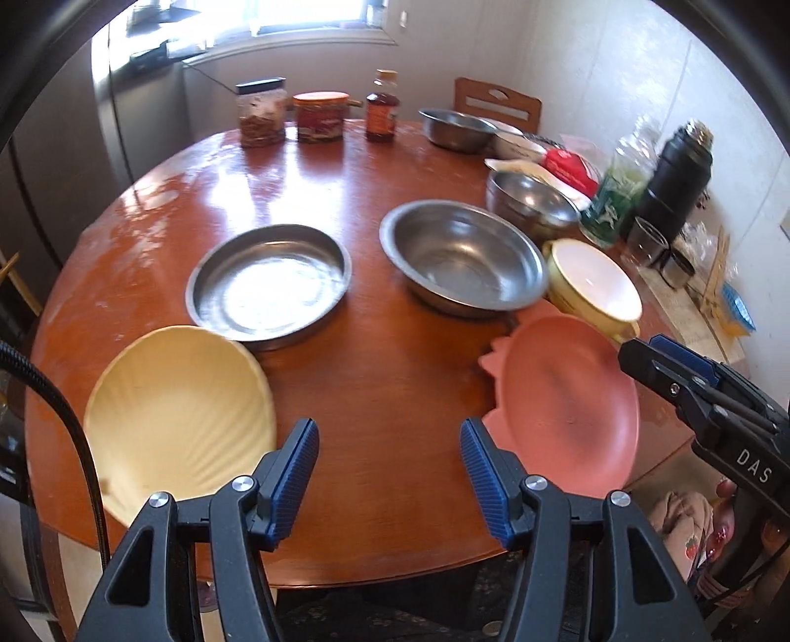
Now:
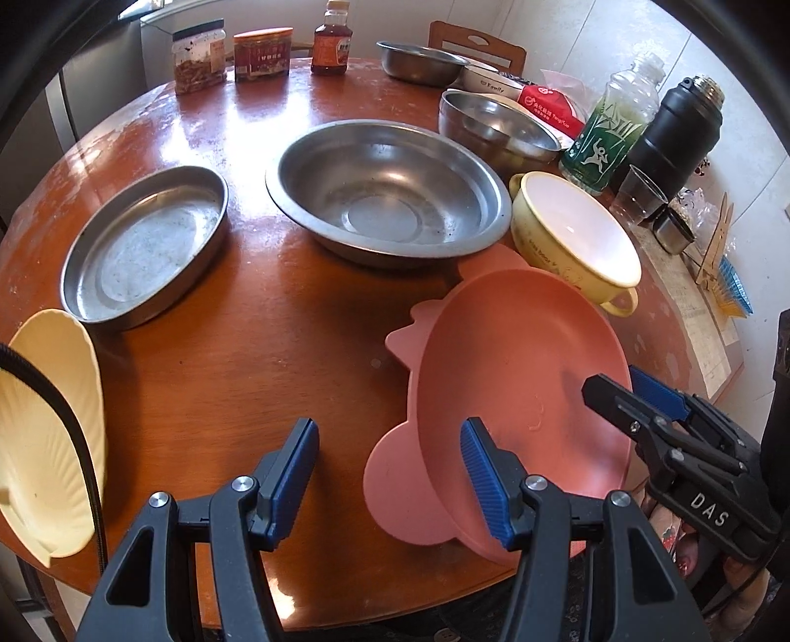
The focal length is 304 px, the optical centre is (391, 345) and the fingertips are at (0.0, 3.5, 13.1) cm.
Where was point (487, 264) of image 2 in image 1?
[535, 313]
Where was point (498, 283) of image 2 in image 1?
[544, 325]
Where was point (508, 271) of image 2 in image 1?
[550, 317]
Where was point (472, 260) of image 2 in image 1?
[525, 310]
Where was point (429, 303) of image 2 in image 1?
[502, 339]
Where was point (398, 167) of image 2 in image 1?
[468, 240]
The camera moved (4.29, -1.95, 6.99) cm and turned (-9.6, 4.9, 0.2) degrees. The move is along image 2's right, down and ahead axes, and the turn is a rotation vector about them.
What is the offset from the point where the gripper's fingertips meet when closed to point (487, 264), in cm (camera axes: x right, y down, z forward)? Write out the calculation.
Match in image 1: (535, 313)
Lens distortion: too large to triangulate
Depth by eye ≈ 15.1 cm
Right of the camera ≈ 5.1 cm
Down from the camera ≈ -4.3 cm
From the fingertips = (right, down, depth) - fingertips = (5.1, -4.3, 15.1) - (0.0, 3.5, 13.1) = (5.1, -7.8, 2.0) cm
Between the fingers? no
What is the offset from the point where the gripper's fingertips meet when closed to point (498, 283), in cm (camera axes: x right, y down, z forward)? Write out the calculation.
Match in image 1: (544, 325)
Lens distortion: too large to triangulate
Depth by eye ≈ 15.0 cm
Right of the camera ≈ 5.6 cm
Down from the camera ≈ -3.2 cm
From the fingertips = (right, down, depth) - fingertips = (5.6, -3.2, 15.0) - (0.0, 3.5, 13.1) = (5.6, -6.7, 1.9) cm
Between the fingers? no
